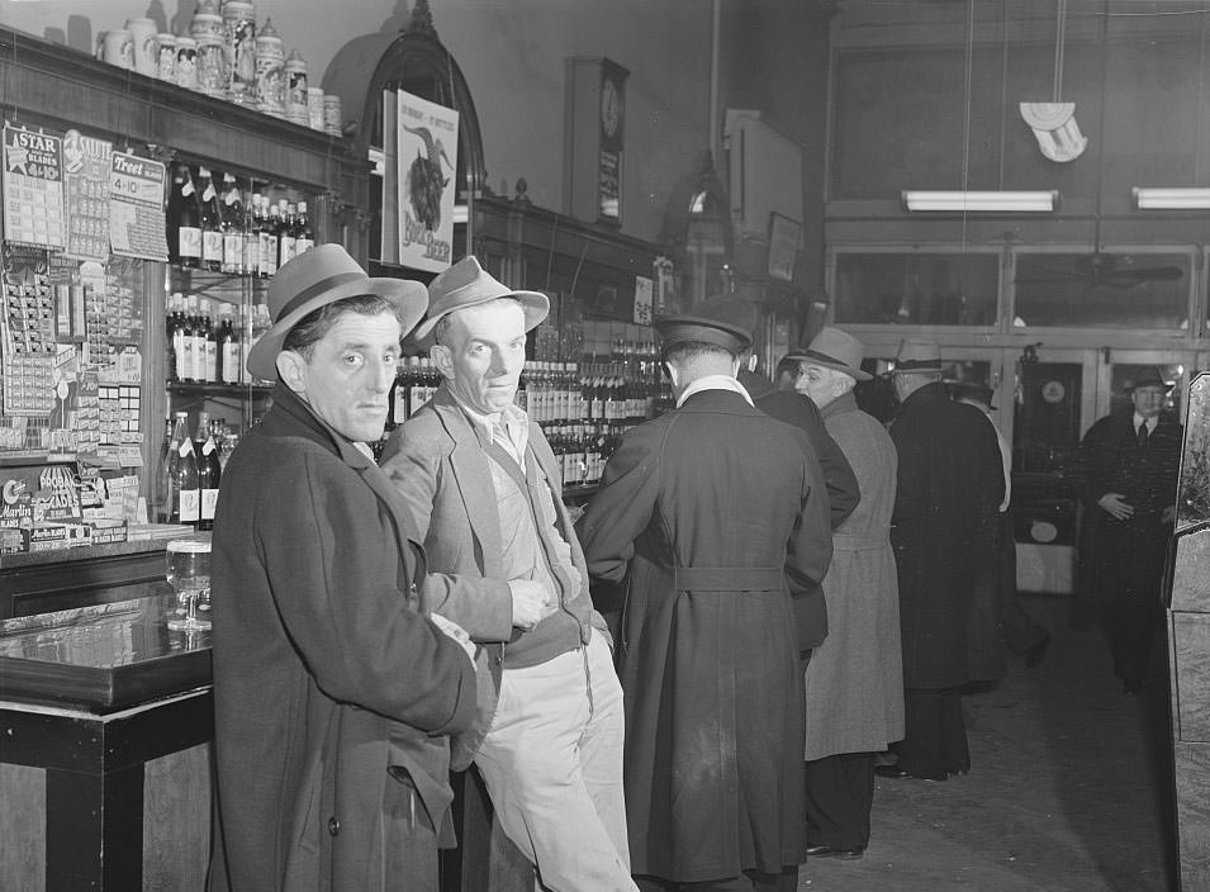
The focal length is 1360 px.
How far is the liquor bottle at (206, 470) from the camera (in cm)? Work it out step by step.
Opposite edges: (203, 412), (210, 529)
Actual size ≈ 39.4 cm
Size in the image = sqrt((210 - 203)^2 + (529 - 412)^2) = 117 px
Distance from the camera = focal length * actual size / size in the image = 1360 * 39.4 / 117 = 458.0 cm
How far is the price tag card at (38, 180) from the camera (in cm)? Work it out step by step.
Opposite edges: (31, 130), (33, 248)
Actual size ≈ 33.5 cm
Size in the image = sqrt((33 - 31)^2 + (248 - 130)^2) = 118 px
Distance from the camera = focal length * actual size / size in the image = 1360 * 33.5 / 118 = 386.1 cm
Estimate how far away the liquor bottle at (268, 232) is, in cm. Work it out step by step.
Opposite edges: (267, 198), (267, 276)
Actual size ≈ 27.6 cm
Size in the image = 276 - 198 = 78 px
Distance from the camera = focal length * actual size / size in the image = 1360 * 27.6 / 78 = 481.2 cm
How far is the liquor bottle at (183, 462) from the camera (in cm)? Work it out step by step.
Opposite edges: (184, 412), (183, 524)
Actual size ≈ 37.1 cm
Size in the image = sqrt((184 - 183)^2 + (524 - 412)^2) = 112 px
Distance from the camera = focal length * actual size / size in the image = 1360 * 37.1 / 112 = 450.5 cm
